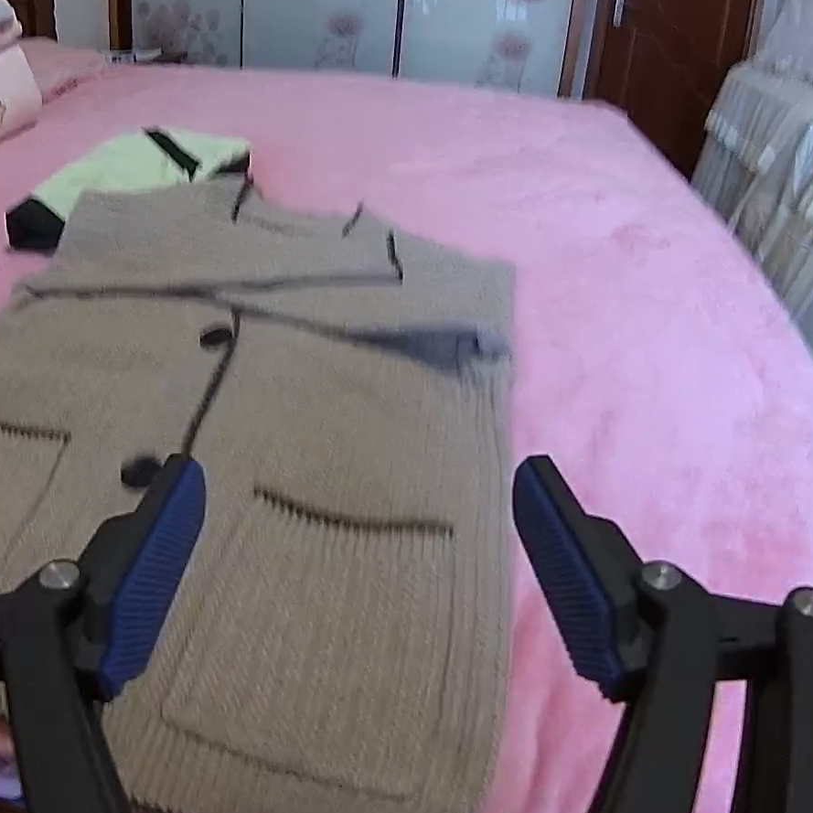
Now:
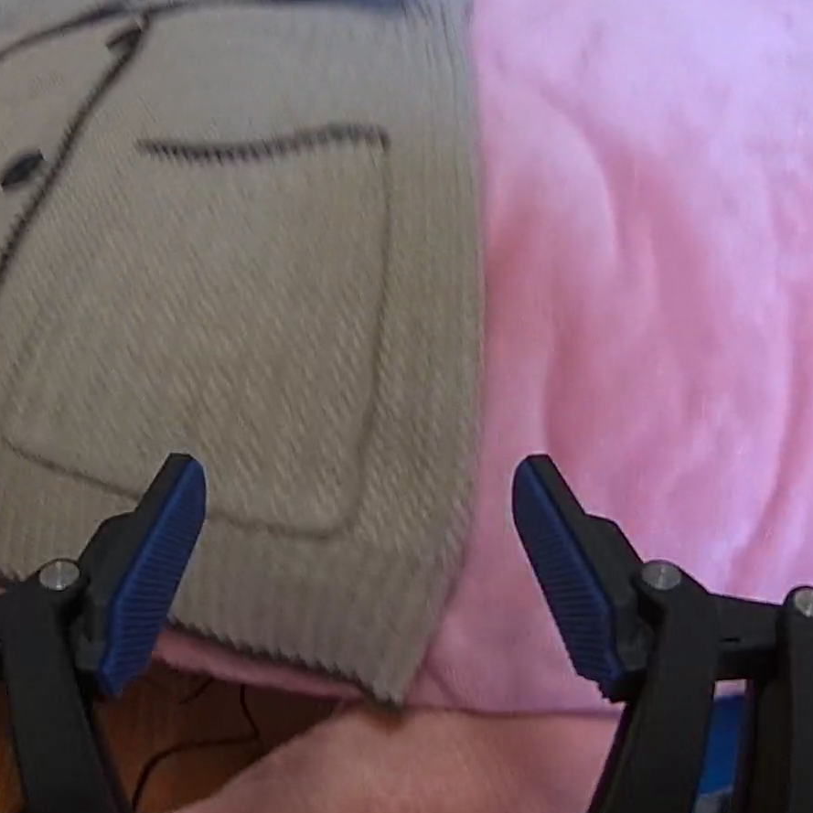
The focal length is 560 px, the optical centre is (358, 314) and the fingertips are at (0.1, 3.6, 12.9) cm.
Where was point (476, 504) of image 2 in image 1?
[493, 781]
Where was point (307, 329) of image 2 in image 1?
[400, 675]
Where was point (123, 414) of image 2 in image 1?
[268, 717]
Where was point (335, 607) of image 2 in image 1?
out of view
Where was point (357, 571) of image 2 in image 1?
out of view
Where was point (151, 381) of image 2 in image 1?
[289, 699]
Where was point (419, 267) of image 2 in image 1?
[472, 639]
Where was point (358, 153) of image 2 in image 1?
[433, 543]
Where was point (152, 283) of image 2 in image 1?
[284, 625]
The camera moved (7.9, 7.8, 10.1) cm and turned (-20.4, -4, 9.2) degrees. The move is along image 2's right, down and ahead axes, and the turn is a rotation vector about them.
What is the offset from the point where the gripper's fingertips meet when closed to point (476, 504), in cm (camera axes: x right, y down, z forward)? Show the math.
In image 1: (493, 781)
Lens distortion: too large to triangulate
Estimated depth ≈ 15.9 cm
Right of the camera ≈ 3.6 cm
Down from the camera ≈ 5.7 cm
Offset = (right, down, depth) - fingertips = (3.6, 5.7, 15.9) - (0.1, 3.6, 12.9) = (3.5, 2.1, 3.0) cm
Would the fingertips close on that exact spot? no
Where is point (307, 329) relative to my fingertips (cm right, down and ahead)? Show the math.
In image 1: (400, 675)
Lens distortion: too large to triangulate
Estimated depth ≈ 18.9 cm
Right of the camera = (x - centre x) · depth / focal length = (307 - 358) · 18.9 / 560 = -1.7 cm
Down from the camera = (y - centre y) · depth / focal length = (329 - 314) · 18.9 / 560 = 0.5 cm
Offset = (right, down, depth) - fingertips = (-1.7, 0.5, 18.9) - (0.1, 3.6, 12.9) = (-1.8, -3.1, 6.0) cm
Would the fingertips close on that exact spot? no
